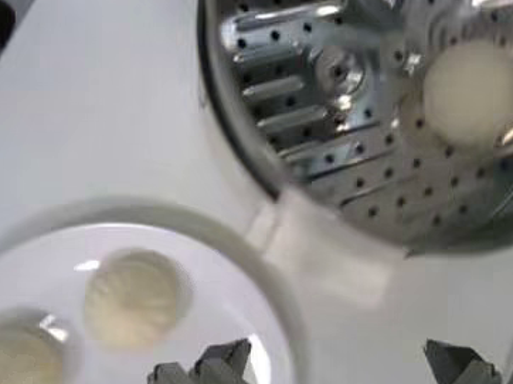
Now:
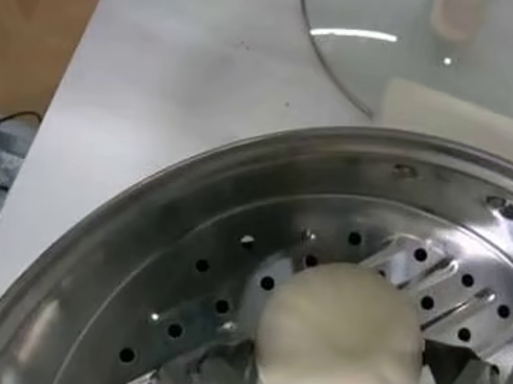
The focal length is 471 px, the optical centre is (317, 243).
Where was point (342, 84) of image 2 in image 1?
out of view
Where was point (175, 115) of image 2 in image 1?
out of view
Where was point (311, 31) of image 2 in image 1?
out of view
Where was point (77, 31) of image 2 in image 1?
out of view
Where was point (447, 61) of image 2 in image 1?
out of view
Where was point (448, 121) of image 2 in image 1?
out of view
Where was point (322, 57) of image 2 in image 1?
out of view
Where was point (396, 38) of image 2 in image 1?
out of view
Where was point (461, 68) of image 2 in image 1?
out of view
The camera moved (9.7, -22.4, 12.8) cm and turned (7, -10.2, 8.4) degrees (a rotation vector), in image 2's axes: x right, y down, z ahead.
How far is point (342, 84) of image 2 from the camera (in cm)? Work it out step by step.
Same point in image 1: out of view, so can't triangulate
Estimated depth ≈ 41.9 cm
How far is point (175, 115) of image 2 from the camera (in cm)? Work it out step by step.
Same point in image 1: out of view, so can't triangulate
Estimated depth ≈ 40.2 cm
